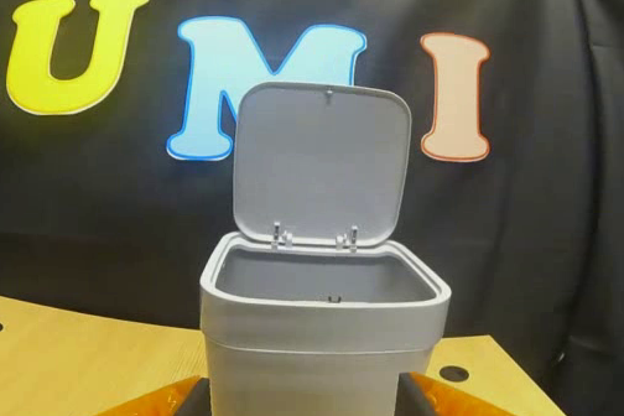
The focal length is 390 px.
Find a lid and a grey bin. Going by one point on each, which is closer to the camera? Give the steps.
Lid: pixel (323, 133), depth ≈ 40.5 cm
Grey bin: pixel (334, 310), depth ≈ 25.3 cm
Comparison: 25.3 < 40.5
Answer: grey bin
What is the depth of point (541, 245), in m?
0.764
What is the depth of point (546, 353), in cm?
80.5
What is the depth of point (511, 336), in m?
0.792
